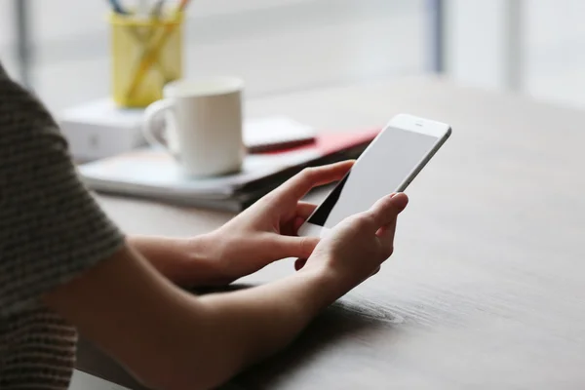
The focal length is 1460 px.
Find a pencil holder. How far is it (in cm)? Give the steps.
Location: (143, 58)
Edges: (130, 106), (154, 19)
Size in the image = sqrt((154 - 130)^2 + (106 - 19)^2) = 90 px
Actual size ≈ 9.6 cm
Distance from the camera = focal length * actual size / size in the image = 1460 * 9.6 / 90 = 155.7 cm
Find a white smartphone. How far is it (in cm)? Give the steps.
Location: (380, 171)
Edges: (300, 235), (439, 122)
Size in the image = sqrt((439 - 300)^2 + (235 - 122)^2) = 179 px
Actual size ≈ 13.8 cm
Distance from the camera = focal length * actual size / size in the image = 1460 * 13.8 / 179 = 112.6 cm
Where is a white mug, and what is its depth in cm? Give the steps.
Location: (201, 125)
Edges: (174, 81), (231, 172)
Size in the image = sqrt((231 - 174)^2 + (172 - 81)^2) = 107 px
Actual size ≈ 9.8 cm
Distance from the camera = focal length * actual size / size in the image = 1460 * 9.8 / 107 = 133.7 cm
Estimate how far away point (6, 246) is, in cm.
89.8
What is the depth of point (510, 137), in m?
1.484
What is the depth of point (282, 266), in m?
1.126
